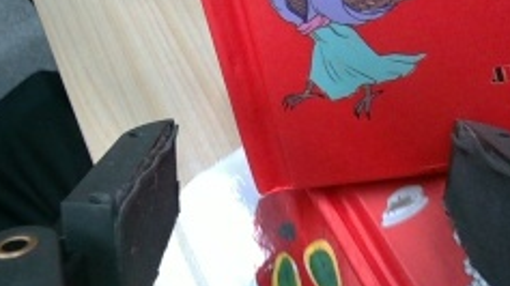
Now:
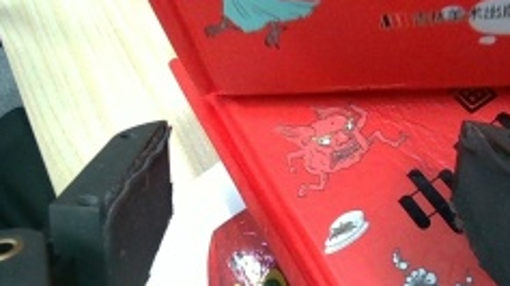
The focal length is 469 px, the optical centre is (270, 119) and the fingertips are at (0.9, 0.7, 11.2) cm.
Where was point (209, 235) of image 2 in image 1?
[256, 203]
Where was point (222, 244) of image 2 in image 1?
[269, 212]
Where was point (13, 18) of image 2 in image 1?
out of view
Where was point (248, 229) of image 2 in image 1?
[296, 198]
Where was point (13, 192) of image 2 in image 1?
[41, 157]
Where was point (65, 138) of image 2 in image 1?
[101, 100]
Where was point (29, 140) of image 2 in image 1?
[58, 102]
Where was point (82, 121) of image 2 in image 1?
[120, 86]
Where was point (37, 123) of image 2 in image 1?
[71, 84]
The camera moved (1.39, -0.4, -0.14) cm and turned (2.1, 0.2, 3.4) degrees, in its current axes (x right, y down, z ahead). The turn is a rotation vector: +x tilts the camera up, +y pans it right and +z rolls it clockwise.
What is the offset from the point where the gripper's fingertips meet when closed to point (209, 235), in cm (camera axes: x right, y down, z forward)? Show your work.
Match in image 1: (256, 203)
Lens distortion: small
Without the rotation = (256, 203) rotated by (-2.1, -0.2, -3.4) degrees = (260, 222)
Parallax in x = 260 − 209 = 51 px
Pixels from centre = 260 − 270 = -10 px
Depth = (focal length × move right − pixels from centre × move ahead) ÷ parallax = (469 × 1.39 − (-10) × (-0.14)) ÷ 51 = (651.91 − 1.4) ÷ 51 = 650.51 ÷ 51 = 12.8 cm
Right of the camera = (x − centre x) × depth ÷ focal length = (209 − 270) × 12.8 ÷ 469 = -1.7 cm
Down from the camera = (y − centre y) × depth ÷ focal length = (235 − 119) × 12.8 ÷ 469 = 3.2 cm
Offset = (right, down, depth) − fingertips = (-1.7, 3.2, 12.8) − (0.9, 0.7, 11.2) = (-2.6, 2.5, 1.6) cm
Between the fingers? no
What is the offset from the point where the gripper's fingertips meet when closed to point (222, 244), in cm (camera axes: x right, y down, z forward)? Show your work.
Match in image 1: (269, 212)
Lens distortion: small
Without the rotation = (269, 212) rotated by (-2.1, -0.2, -3.4) degrees = (273, 230)
Parallax in x = 273 − 222 = 51 px
Pixels from centre = 273 − 270 = 3 px
Depth = (focal length × move right − pixels from centre × move ahead) ÷ parallax = (469 × 1.39 − 3 × (-0.14)) ÷ 51 = (651.91 − (-0.42)) ÷ 51 = 652.33 ÷ 51 = 12.8 cm
Right of the camera = (x − centre x) × depth ÷ focal length = (222 − 270) × 12.8 ÷ 469 = -1.3 cm
Down from the camera = (y − centre y) × depth ÷ focal length = (244 − 119) × 12.8 ÷ 469 = 3.4 cm
Offset = (right, down, depth) − fingertips = (-1.3, 3.4, 12.8) − (0.9, 0.7, 11.2) = (-2.2, 2.7, 1.6) cm
Between the fingers? no
